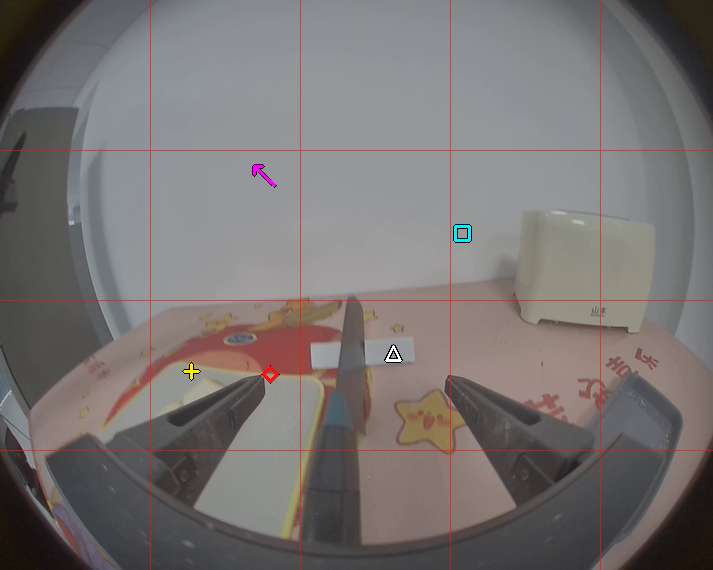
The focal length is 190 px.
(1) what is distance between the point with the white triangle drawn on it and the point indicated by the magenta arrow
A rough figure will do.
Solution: They're about 0.47 m apart.
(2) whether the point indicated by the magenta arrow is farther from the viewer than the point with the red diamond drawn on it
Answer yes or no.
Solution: Yes
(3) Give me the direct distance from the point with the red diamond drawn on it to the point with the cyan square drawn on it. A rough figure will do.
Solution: Around 0.44 m.
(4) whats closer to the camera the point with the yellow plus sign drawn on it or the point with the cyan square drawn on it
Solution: The point with the yellow plus sign drawn on it, it seems.
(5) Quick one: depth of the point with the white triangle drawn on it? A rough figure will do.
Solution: It's roughly 0.21 m from the lens.
